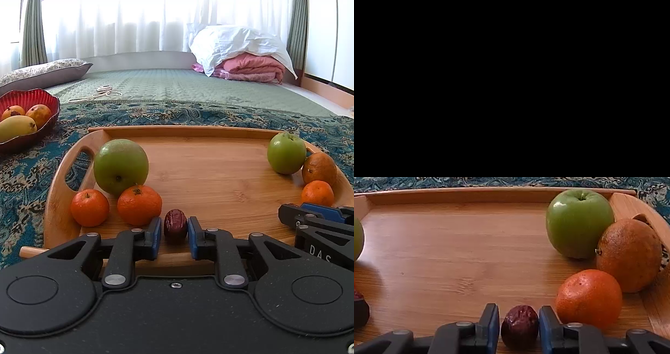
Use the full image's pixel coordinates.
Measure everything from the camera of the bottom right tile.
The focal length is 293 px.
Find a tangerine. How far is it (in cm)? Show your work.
Location: (588, 299)
Edge pixels: (557, 292), (622, 303)
Size in the image = sqrt((622 - 557)^2 + (303 - 292)^2) = 66 px
Actual size ≈ 3.8 cm
Depth = focal length * actual size / size in the image = 293 * 3.8 / 66 = 16.9 cm
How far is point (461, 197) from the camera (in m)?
0.343
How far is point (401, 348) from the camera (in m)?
0.075
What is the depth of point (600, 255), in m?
0.194
